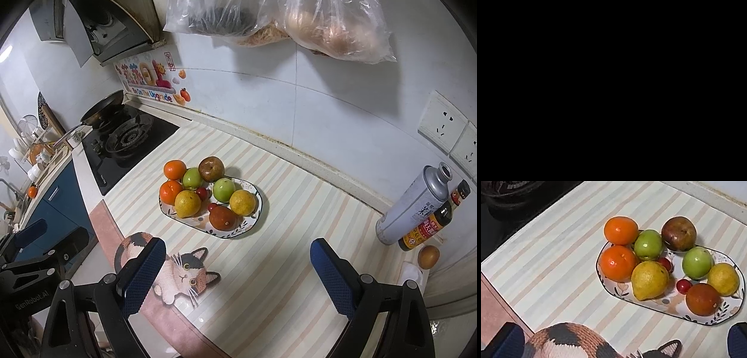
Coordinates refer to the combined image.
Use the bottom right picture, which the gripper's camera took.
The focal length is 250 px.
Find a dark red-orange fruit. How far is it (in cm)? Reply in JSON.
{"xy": [703, 299], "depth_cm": 36.7}
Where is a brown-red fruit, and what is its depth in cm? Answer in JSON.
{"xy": [678, 233], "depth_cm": 41.8}
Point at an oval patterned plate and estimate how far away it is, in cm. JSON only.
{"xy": [724, 315], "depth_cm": 38.4}
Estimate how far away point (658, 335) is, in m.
0.39
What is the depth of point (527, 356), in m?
0.37
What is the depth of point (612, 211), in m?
0.57
